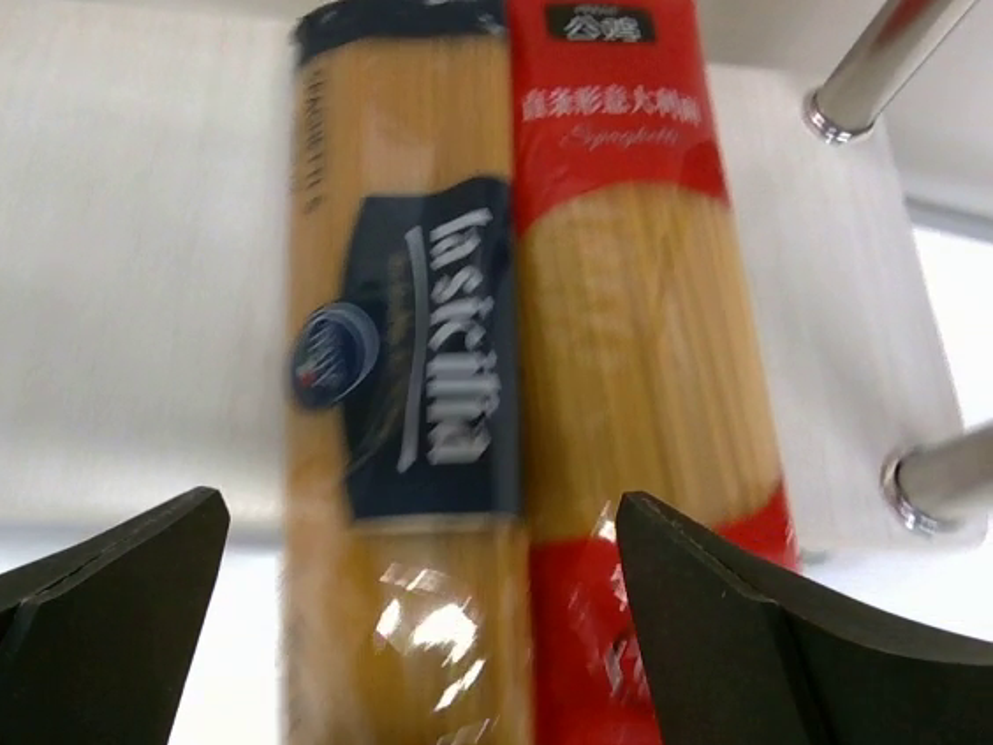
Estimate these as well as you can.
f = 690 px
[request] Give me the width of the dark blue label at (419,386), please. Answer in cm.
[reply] ~6.2 centimetres
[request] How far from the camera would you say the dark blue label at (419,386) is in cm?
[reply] ~18.0 centimetres
